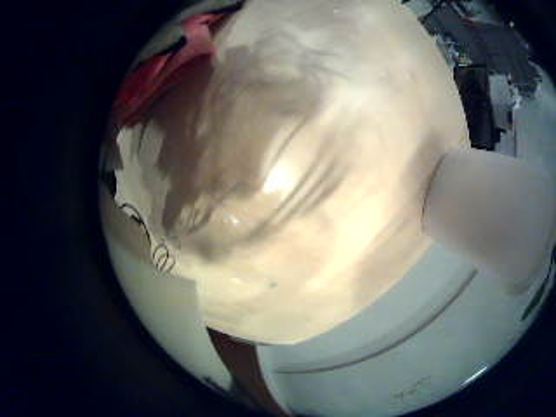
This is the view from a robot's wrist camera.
Seen from the camera, point column 313, row 70 lies at a depth of 77 mm.
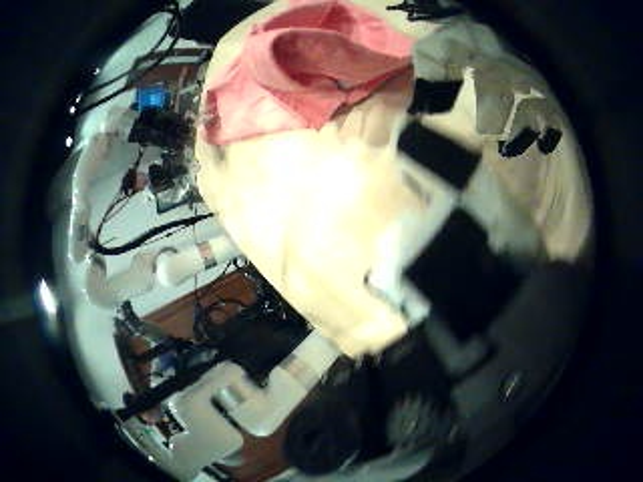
Seen from the camera, point column 348, row 244 lies at a depth of 201 mm.
